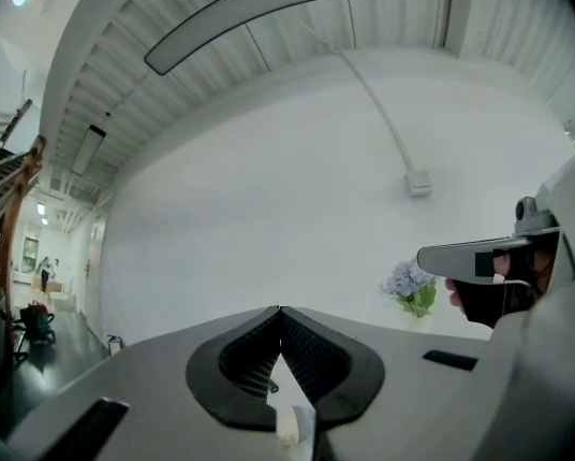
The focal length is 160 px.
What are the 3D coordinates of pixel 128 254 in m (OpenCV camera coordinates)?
(-1.398, 0.221, 1.056)

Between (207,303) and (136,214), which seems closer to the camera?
(207,303)

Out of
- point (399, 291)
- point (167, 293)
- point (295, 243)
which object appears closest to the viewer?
point (399, 291)

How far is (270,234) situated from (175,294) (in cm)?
67.1

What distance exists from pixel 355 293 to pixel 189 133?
156.7 centimetres

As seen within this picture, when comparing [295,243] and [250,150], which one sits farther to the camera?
[250,150]

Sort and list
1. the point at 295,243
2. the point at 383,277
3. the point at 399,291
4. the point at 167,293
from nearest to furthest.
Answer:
1. the point at 399,291
2. the point at 383,277
3. the point at 295,243
4. the point at 167,293

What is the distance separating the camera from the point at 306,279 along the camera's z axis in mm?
575

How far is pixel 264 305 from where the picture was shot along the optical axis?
0.60 meters

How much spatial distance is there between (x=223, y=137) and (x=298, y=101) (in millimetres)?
516

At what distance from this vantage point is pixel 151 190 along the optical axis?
3.579 ft

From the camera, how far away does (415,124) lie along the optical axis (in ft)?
1.78

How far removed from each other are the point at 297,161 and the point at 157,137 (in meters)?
1.83

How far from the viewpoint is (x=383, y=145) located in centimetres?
57.7

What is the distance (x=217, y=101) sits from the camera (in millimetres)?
1076

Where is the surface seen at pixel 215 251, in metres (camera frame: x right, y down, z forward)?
(-0.348, 0.105, 0.733)

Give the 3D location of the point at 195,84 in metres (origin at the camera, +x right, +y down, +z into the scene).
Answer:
(-0.763, -1.241, 0.956)

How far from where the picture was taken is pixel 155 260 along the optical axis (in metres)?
0.89

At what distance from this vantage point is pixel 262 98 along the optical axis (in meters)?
0.89

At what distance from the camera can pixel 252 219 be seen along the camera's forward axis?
0.70 metres

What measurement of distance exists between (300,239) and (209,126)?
3.610ft

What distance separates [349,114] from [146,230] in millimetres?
1535

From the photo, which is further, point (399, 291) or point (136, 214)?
point (136, 214)
